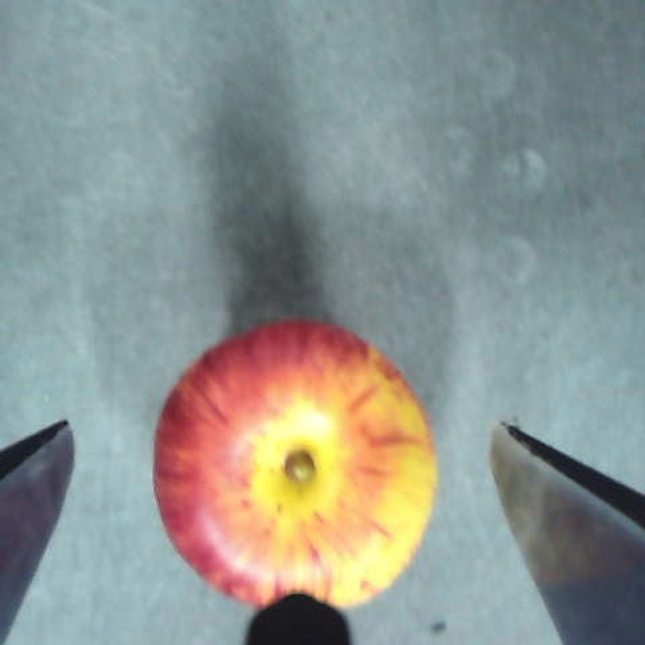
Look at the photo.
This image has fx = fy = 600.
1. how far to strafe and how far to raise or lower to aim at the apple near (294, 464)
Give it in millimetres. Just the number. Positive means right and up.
[+1, -12]
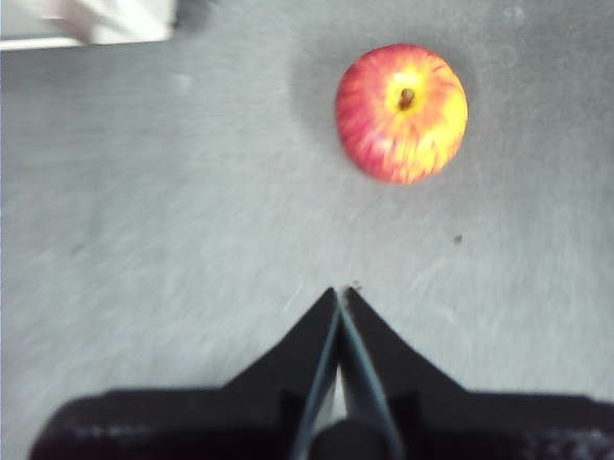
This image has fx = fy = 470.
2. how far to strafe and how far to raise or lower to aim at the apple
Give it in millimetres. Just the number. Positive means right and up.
[+31, +29]
